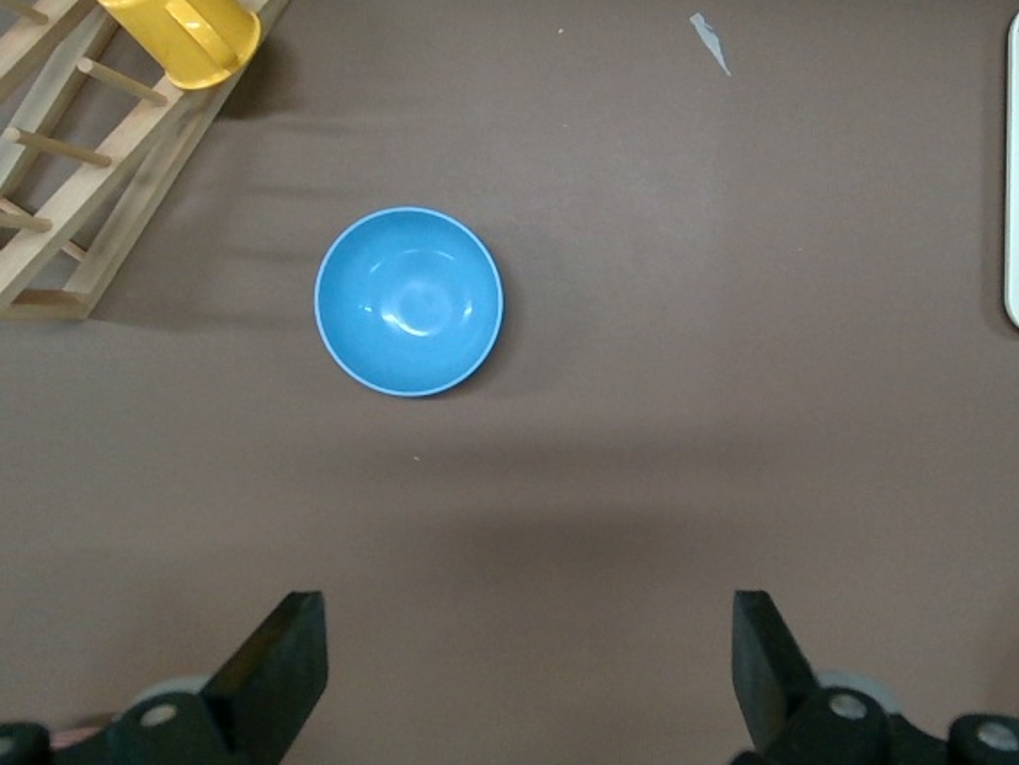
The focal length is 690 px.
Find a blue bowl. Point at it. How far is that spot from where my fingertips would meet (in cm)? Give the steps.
Where the fingertips would meet: pixel (531, 606), depth ≈ 16.4 cm
Blue bowl: pixel (408, 301), depth ≈ 53.2 cm
Forward = object depth - fingertip depth = 53.2 - 16.4 = 36.8 cm
Right of the fingertips ≈ -11.8 cm
Down from the fingertips ≈ -9.7 cm
Total distance = √(forward² + right² + down²) = √(36.8² + (-11.8)² + (-9.7)²) = 39.8 cm
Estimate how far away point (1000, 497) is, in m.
0.553
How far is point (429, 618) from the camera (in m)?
0.561
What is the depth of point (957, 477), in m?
0.552
